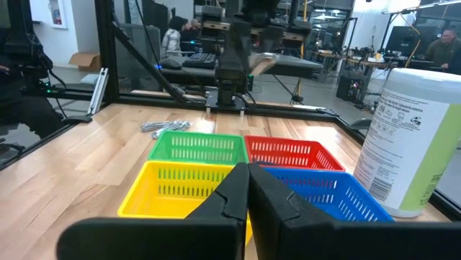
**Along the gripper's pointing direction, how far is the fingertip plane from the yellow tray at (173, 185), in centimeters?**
20

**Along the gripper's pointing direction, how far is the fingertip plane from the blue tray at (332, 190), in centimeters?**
21

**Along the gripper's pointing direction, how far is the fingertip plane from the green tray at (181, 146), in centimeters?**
31

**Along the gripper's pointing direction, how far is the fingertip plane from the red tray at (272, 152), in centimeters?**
32

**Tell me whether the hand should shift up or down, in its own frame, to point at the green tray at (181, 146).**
down

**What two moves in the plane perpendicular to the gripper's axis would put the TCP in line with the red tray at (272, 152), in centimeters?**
right: 7, down: 14

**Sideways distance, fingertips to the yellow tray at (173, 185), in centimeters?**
left: 9

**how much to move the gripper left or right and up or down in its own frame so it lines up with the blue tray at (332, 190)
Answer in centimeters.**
right: 15, down: 15

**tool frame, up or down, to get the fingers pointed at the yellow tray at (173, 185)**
down

